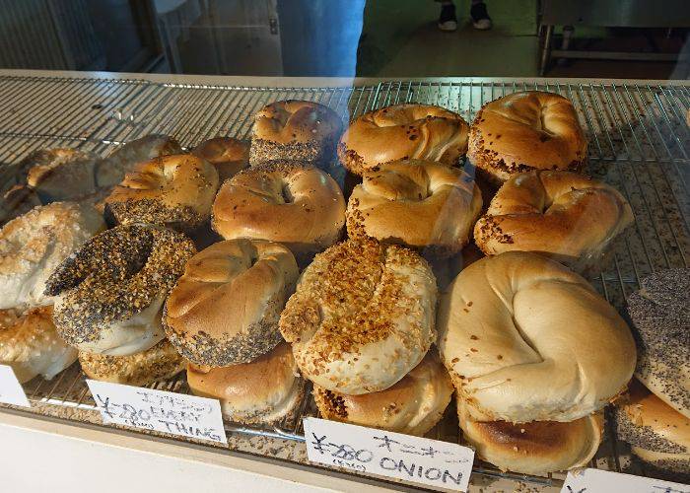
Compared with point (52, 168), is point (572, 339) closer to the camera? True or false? True.
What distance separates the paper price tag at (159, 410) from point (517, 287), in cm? Approximately 23.3 centimeters.
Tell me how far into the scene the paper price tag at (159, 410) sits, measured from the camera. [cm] Approximately 44.0 centimeters.
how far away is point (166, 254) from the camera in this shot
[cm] Approximately 46.6 centimeters.
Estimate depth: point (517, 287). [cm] Approximately 41.0 centimeters.
